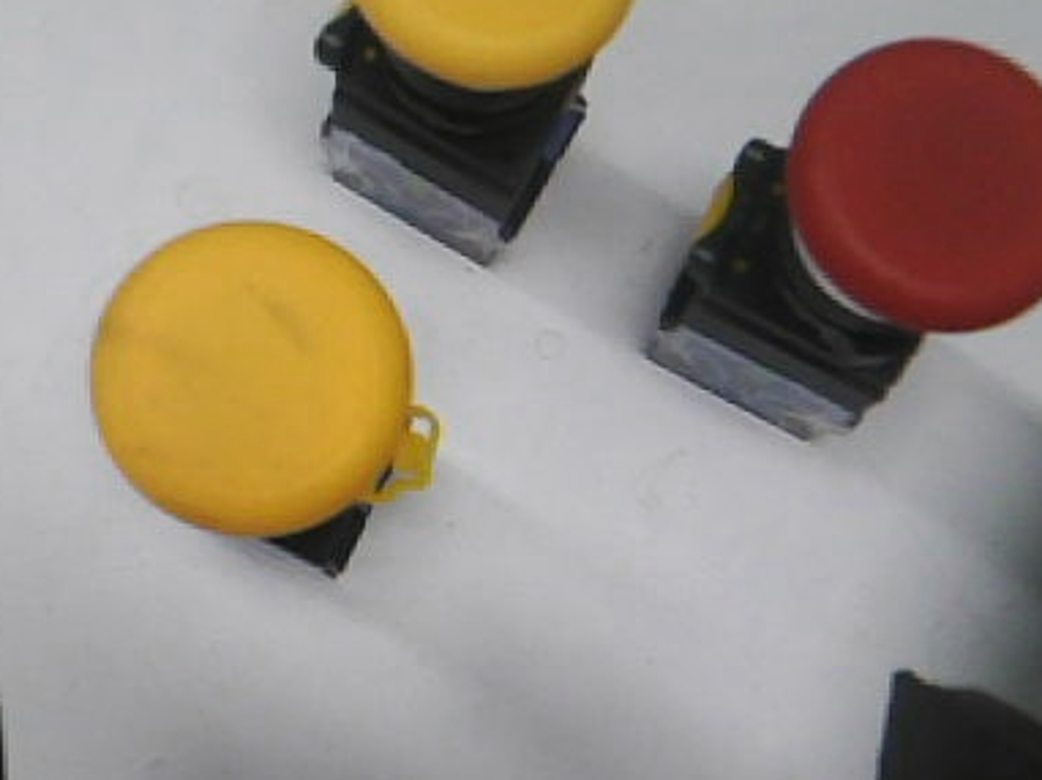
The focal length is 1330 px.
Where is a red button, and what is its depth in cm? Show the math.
Position in the image: (939, 167)
Endpoints: (859, 302), (1017, 66)
Size in the image = √((1017 − 859)² + (302 − 66)²) = 284 px
Physical size ≈ 3.8 cm
Distance = focal length × physical size / size in the image = 1330 × 3.8 / 284 = 17.8 cm
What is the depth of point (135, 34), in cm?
24.3
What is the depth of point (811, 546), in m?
0.237
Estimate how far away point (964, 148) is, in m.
0.170
